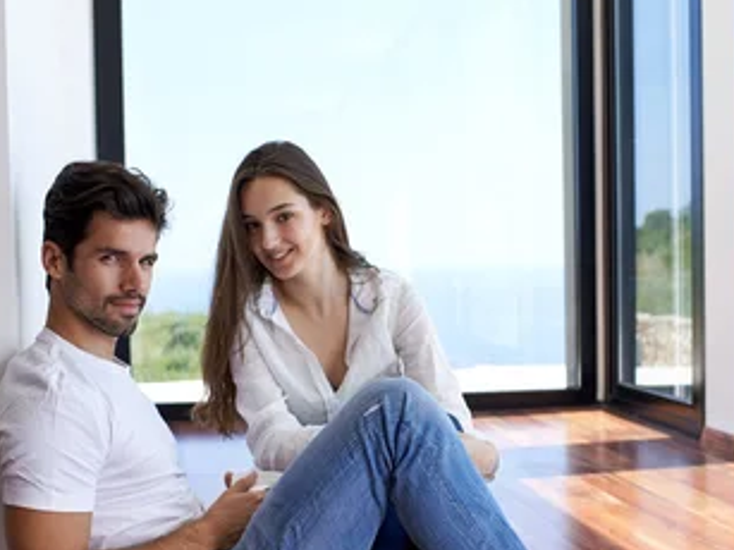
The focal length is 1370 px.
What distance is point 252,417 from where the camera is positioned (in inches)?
93.3

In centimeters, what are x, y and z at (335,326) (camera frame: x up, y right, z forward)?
(-10, -6, 253)

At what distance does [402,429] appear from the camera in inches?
71.9

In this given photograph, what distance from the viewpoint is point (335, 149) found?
583cm

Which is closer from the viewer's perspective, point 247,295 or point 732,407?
point 247,295

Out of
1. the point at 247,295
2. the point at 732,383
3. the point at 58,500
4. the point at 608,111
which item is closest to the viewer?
the point at 58,500

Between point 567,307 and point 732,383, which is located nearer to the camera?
point 732,383

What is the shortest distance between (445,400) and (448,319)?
11.4 feet

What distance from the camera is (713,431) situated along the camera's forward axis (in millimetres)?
4445

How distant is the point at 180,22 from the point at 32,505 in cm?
423

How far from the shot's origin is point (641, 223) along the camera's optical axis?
17.7 feet

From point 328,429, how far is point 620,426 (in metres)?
3.36

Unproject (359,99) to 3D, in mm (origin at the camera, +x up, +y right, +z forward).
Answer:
(742, -29, 5845)

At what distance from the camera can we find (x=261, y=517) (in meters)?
1.87

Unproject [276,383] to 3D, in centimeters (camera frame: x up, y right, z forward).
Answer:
(-19, -16, 244)

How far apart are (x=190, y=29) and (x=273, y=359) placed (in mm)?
3557

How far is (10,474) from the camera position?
1770mm

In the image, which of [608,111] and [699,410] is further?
[608,111]

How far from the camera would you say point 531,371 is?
5.87 m

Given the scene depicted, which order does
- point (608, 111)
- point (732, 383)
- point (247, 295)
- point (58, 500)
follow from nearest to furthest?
point (58, 500), point (247, 295), point (732, 383), point (608, 111)

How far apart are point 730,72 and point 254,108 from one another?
2203 millimetres

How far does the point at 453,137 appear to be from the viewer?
19.3 ft

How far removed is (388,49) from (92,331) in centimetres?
406
